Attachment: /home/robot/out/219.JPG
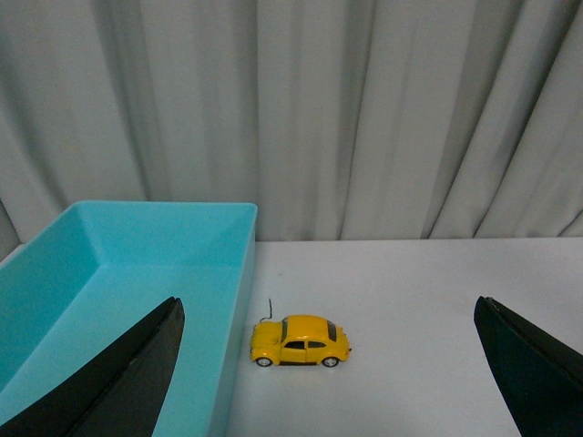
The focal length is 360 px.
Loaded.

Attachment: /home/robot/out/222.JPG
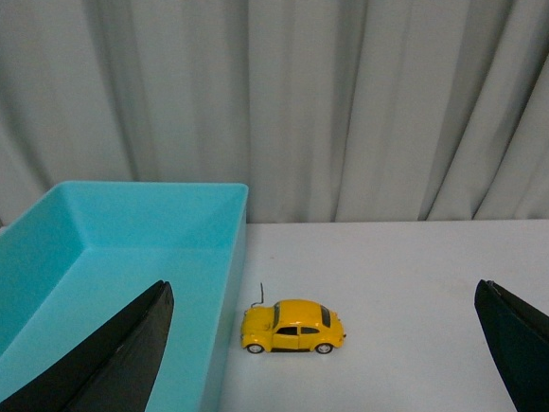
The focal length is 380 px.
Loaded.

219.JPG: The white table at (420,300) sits 18.4 in from the camera.
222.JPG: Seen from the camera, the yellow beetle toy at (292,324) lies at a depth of 14.3 in.
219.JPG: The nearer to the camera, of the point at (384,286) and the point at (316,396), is the point at (316,396).
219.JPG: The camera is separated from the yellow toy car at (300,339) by 14.3 in.
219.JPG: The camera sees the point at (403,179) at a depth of 19.9 in.
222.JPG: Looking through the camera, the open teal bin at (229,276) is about 13.1 in away.
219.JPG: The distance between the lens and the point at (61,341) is 15.7 in.
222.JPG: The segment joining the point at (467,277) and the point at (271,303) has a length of 10.0 in.
